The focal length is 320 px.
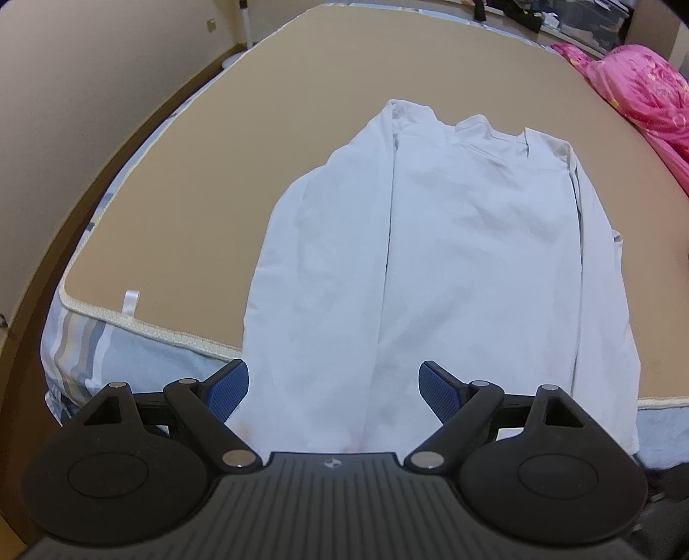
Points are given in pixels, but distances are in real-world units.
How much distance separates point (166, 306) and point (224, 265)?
8.2 centimetres

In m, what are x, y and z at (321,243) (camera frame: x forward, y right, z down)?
(0.355, -0.019, -0.047)

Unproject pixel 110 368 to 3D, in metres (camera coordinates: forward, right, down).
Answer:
(0.288, -0.258, 0.094)

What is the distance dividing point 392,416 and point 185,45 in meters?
2.166

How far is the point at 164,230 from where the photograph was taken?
38.1cm

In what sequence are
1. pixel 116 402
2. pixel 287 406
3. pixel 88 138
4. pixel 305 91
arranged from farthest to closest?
1. pixel 88 138
2. pixel 305 91
3. pixel 287 406
4. pixel 116 402

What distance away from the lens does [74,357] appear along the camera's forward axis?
0.293 meters

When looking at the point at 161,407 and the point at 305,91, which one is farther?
the point at 305,91

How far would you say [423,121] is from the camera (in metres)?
0.486

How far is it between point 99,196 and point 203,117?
117.9cm

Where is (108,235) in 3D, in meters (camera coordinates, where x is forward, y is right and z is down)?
(0.381, -0.338, -0.073)

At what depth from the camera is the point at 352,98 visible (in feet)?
1.788

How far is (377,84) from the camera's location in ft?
1.919

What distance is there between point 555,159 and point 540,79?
57.2cm

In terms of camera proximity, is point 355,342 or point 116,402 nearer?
point 116,402

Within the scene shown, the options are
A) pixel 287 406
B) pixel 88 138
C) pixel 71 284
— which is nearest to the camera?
pixel 287 406

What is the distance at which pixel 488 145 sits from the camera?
1.531ft

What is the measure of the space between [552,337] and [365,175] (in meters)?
0.305

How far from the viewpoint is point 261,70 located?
635 millimetres

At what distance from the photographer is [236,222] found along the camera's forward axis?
38.3 cm

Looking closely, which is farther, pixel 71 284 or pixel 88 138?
pixel 88 138

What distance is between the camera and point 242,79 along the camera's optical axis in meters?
0.610

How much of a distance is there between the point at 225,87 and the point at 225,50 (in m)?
1.750
